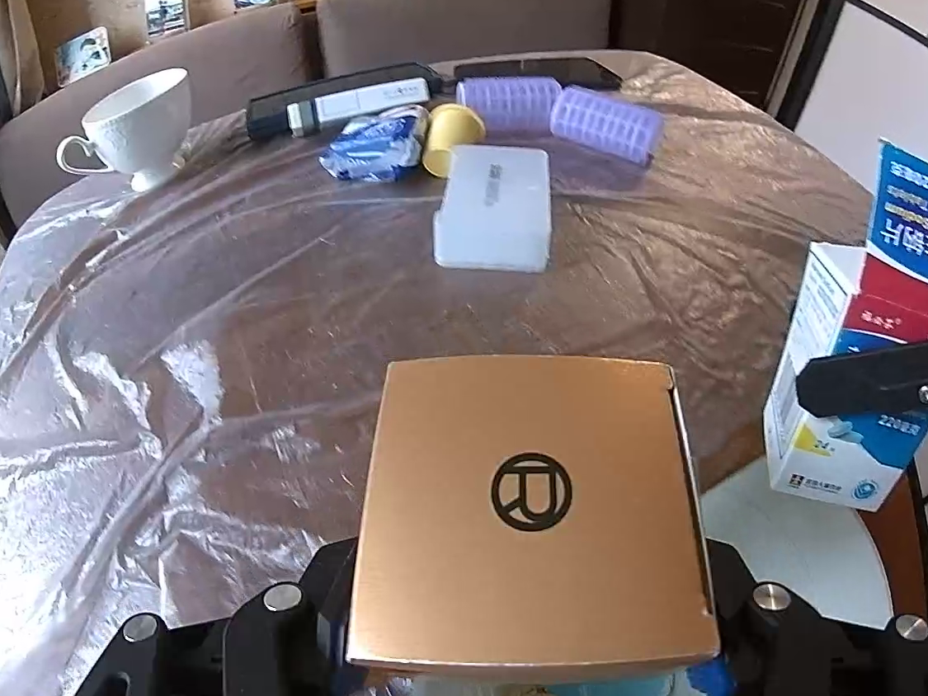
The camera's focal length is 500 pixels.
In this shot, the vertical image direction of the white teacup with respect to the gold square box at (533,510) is up.
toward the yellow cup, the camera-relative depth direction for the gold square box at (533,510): farther
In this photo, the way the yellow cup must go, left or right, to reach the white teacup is left.
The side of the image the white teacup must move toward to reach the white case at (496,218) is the right.
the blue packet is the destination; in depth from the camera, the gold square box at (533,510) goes farther
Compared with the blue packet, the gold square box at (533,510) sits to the right in the photo.
